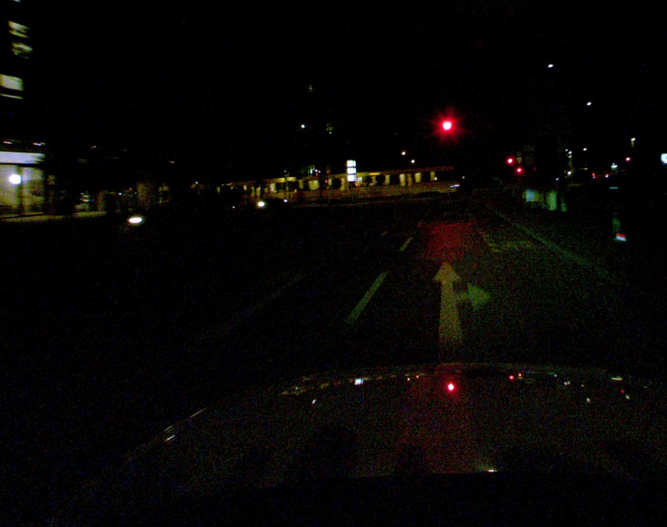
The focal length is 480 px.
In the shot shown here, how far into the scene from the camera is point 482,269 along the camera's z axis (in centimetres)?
826

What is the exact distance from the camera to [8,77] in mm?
28413

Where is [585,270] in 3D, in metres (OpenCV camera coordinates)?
(4.23, 0.21, 7.47)

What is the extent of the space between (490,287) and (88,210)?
31.8 meters

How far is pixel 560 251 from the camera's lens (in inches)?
372

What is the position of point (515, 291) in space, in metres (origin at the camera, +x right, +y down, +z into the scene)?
(2.58, 0.44, 6.55)

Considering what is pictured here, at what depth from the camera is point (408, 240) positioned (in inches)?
512

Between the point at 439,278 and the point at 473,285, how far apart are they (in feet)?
2.52

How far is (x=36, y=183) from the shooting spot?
30.5 meters

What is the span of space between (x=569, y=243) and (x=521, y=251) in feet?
3.47

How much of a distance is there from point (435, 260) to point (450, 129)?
2794 centimetres

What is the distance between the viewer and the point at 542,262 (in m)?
8.49

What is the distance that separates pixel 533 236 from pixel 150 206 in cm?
2548

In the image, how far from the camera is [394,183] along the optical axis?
54948 mm

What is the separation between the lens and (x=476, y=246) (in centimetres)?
1111

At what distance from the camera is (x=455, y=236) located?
1341cm

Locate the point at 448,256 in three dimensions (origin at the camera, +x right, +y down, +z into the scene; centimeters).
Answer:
(243, -9, 986)
